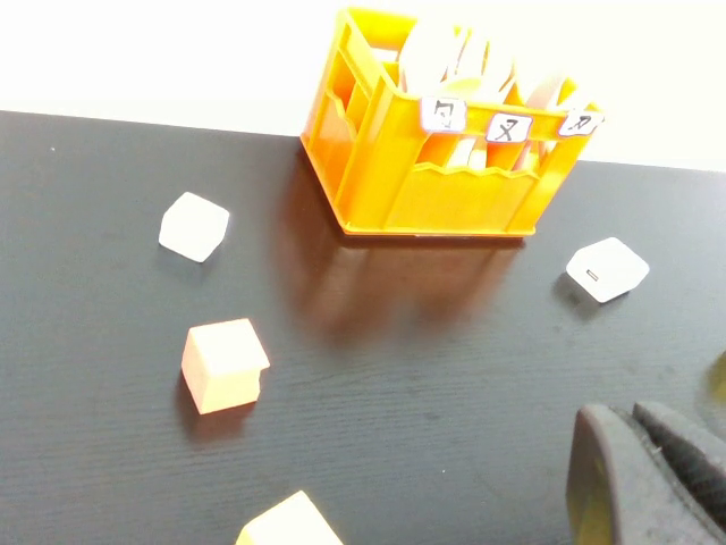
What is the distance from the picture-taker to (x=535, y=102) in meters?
0.587

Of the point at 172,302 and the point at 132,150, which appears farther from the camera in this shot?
the point at 132,150

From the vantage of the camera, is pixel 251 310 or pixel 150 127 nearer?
pixel 251 310

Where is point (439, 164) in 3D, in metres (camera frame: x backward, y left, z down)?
(-0.551, -0.065, -0.095)

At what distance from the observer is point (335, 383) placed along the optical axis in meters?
0.462

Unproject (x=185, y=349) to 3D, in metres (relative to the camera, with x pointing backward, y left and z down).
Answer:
(-0.415, 0.105, 0.041)

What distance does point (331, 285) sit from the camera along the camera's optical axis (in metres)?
0.534

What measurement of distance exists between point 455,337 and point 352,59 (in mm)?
243

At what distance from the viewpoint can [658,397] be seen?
0.556m

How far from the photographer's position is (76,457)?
0.368 meters

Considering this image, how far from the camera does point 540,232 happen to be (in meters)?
0.690

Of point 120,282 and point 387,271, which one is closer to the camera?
point 120,282

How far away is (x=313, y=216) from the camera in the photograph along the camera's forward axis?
0.592 meters

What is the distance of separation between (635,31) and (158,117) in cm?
51.6

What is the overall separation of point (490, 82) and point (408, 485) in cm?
33.8

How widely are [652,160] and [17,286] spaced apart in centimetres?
78.2

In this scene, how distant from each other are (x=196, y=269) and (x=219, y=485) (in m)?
0.175

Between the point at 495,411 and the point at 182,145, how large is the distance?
35.0 centimetres

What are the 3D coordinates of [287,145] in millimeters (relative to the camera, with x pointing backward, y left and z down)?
(-661, 69, -132)

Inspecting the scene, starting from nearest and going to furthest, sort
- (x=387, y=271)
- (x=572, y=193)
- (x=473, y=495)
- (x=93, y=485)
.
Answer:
(x=93, y=485) → (x=473, y=495) → (x=387, y=271) → (x=572, y=193)

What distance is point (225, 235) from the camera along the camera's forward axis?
1.762ft

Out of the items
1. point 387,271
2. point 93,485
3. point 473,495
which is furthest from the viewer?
point 387,271

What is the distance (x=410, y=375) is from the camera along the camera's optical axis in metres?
0.490
